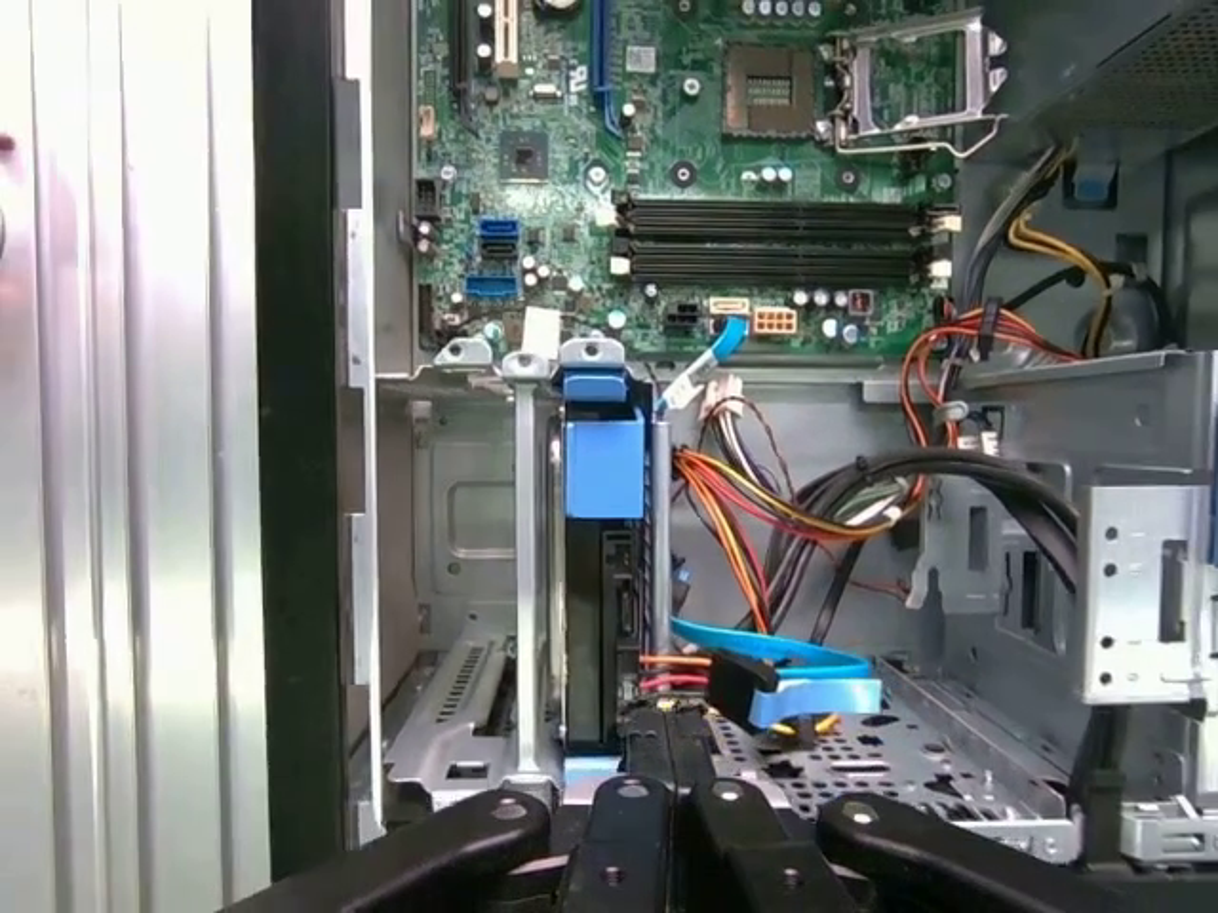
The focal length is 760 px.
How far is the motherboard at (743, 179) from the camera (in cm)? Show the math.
True span: about 24.2 cm
Endpoints: (415, 179), (954, 179)
Span in pixels = 954 - 415 = 539 px
Depth = focal length * true span / span in pixels = 760 * 24.2 / 539 = 34.1 cm
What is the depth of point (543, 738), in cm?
21.4
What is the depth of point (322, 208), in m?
0.180
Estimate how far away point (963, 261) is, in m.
0.349
